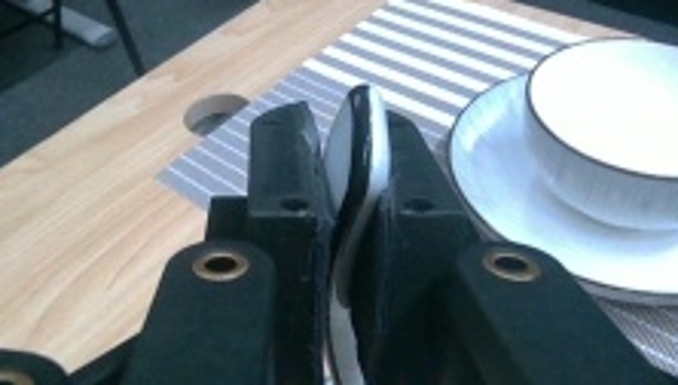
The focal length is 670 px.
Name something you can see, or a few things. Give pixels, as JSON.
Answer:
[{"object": "white ceramic spoon", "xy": [358, 148]}]

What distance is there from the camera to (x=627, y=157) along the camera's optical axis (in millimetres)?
374

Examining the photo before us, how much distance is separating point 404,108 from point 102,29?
55.63 inches

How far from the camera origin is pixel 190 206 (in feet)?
1.325

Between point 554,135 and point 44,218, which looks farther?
point 44,218

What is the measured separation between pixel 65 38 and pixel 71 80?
21.0 centimetres

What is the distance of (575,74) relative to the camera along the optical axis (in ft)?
1.240

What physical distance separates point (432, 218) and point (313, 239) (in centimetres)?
1.4

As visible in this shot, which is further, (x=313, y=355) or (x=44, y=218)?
(x=44, y=218)

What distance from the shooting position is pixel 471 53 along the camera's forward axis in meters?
0.508

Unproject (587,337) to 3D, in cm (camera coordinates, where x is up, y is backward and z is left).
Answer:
(-1.3, -6.4, -2.2)

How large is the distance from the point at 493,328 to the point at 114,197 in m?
0.381

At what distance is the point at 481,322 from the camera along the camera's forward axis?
0.068 meters

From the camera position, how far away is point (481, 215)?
348 millimetres

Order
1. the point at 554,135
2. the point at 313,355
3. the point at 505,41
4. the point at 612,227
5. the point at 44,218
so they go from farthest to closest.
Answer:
the point at 505,41 > the point at 44,218 > the point at 612,227 > the point at 554,135 > the point at 313,355

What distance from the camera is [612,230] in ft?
1.214

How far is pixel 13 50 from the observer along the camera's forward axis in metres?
1.659

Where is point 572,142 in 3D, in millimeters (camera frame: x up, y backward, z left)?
(28, -375, -125)
